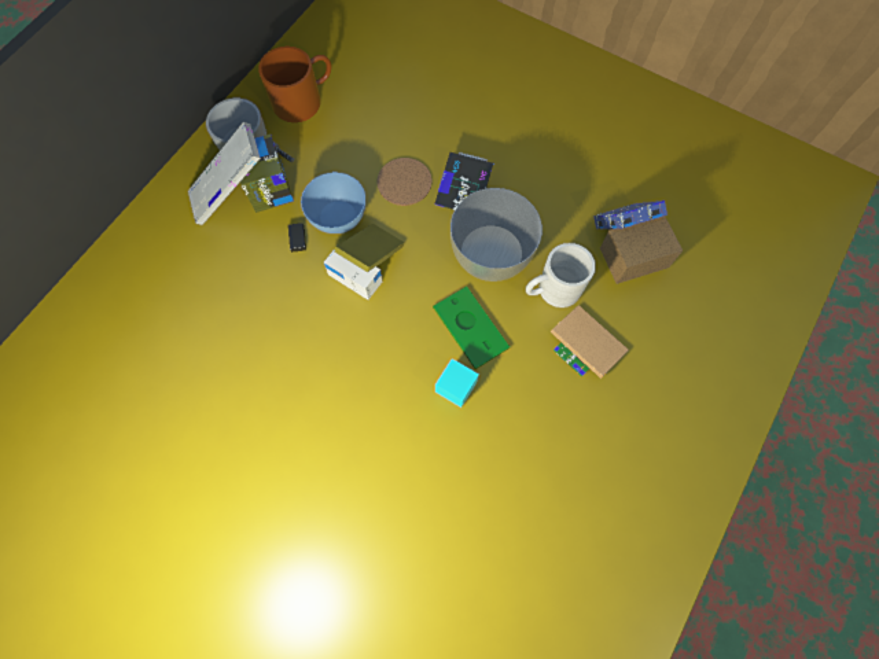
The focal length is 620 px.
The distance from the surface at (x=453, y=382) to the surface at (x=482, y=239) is 29.4 centimeters.
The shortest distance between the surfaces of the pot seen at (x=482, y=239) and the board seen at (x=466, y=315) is 2.1 centimeters.
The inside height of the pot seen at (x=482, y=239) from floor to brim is 9.2 centimeters.
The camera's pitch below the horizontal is 70°.
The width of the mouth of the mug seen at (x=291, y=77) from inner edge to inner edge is 8.9 centimeters.
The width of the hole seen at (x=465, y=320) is 3.6 centimeters.
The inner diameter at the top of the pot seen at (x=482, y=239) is 15.2 centimeters.
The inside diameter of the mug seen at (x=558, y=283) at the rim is 6.9 centimeters.
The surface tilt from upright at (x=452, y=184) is 73°.
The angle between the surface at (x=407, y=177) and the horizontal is 0°.
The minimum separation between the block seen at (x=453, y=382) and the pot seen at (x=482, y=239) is 15.6 centimeters.
